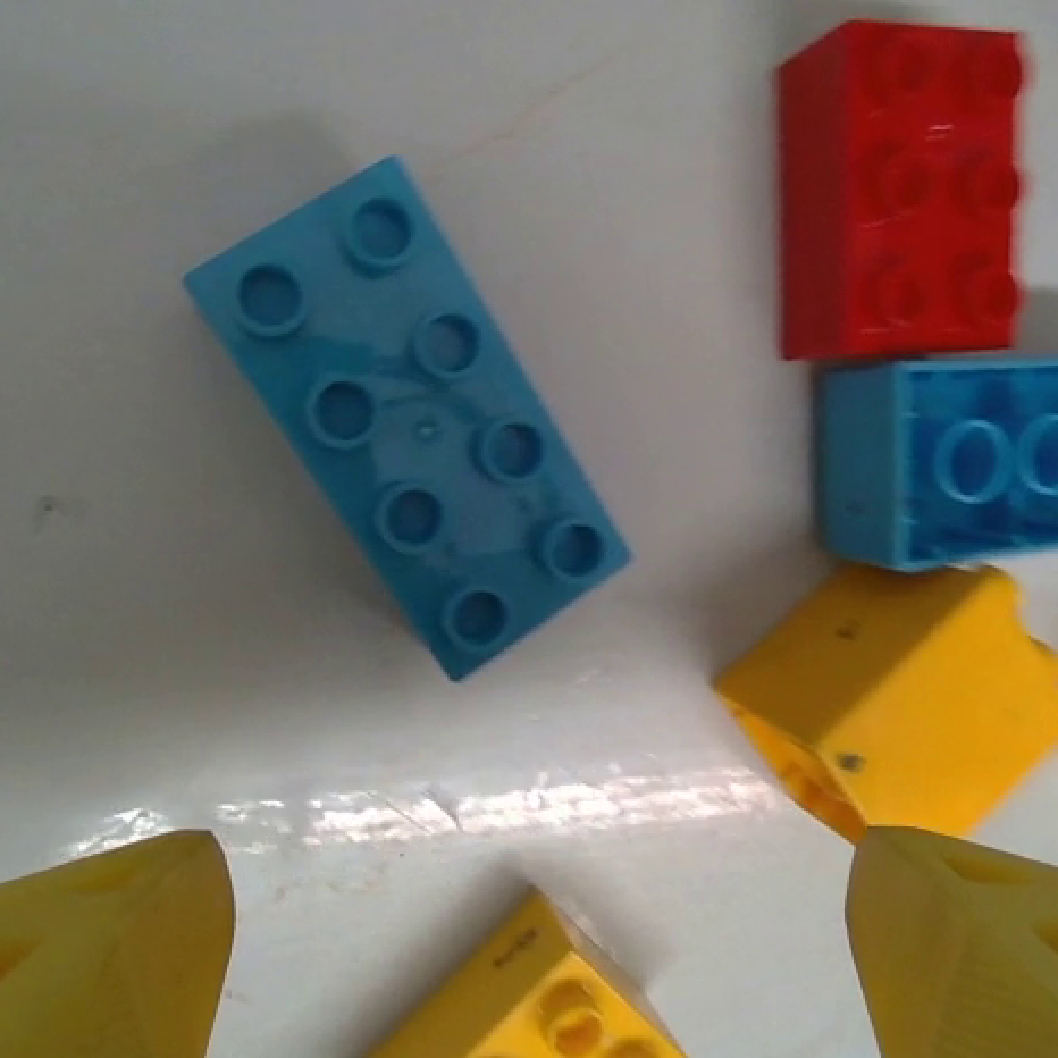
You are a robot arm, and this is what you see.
Is the width of the blue brick at 348,312 under 5 centimeters?
Yes
From the camera's view, to reach the yellow brick at 897,702, which way must the blue brick at 348,312 travel horizontally?
Right
Is the yellow brick at 897,702 down or up from the blue brick at 348,312, going by the image?
Down
